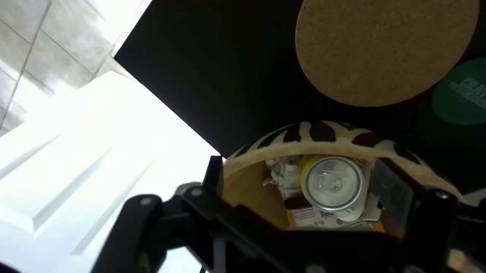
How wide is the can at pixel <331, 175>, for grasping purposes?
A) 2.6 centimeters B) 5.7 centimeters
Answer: B
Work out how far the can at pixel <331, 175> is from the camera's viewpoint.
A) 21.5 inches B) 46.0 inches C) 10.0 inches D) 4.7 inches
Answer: C
